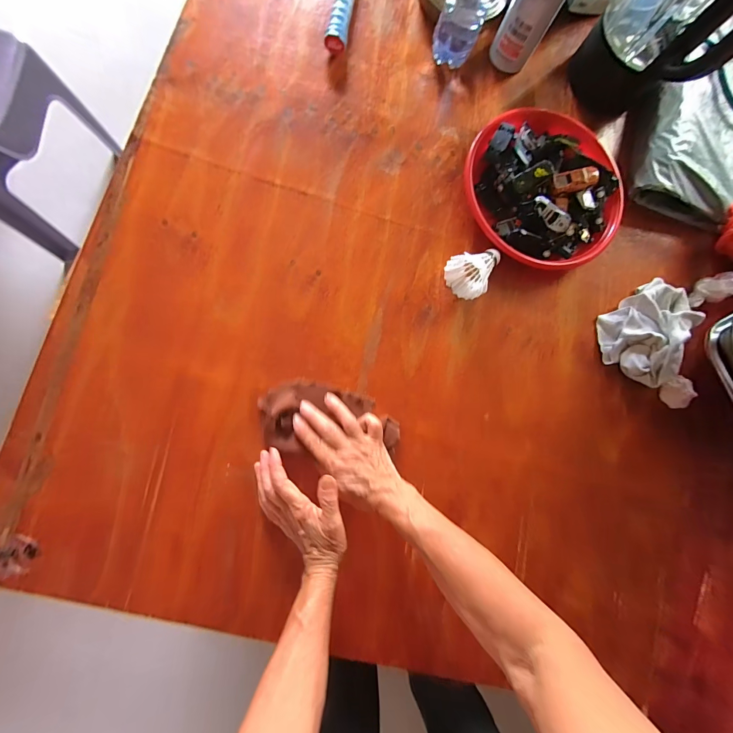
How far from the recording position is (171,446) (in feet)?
1.444

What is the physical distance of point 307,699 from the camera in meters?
0.296

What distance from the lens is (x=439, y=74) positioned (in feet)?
1.832

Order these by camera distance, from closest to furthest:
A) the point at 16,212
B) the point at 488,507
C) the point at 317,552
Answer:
the point at 317,552 → the point at 488,507 → the point at 16,212

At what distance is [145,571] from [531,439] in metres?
0.531

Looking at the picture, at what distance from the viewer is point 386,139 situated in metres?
0.532

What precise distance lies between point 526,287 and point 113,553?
66.3 cm

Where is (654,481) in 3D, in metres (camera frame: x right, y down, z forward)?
(0.435, 0.174, 0.524)

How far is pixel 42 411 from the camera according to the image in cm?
42.4

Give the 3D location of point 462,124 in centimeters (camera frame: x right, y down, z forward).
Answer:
(15.1, -38.2, 54.9)

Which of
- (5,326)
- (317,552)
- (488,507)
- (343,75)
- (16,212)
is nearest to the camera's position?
(317,552)

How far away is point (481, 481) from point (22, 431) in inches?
23.07

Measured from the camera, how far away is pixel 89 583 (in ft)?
1.361

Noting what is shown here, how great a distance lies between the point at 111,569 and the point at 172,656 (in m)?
1.039

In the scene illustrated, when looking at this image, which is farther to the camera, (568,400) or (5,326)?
(5,326)

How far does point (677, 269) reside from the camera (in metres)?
0.568

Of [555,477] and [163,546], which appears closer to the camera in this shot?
[163,546]

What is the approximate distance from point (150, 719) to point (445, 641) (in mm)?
1227

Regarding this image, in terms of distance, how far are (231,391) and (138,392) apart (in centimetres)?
11.1

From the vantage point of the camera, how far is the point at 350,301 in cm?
49.1

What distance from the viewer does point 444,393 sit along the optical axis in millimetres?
495

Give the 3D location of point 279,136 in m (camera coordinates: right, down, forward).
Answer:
(-0.127, -0.335, 0.506)

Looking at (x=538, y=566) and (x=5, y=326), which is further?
(x=5, y=326)
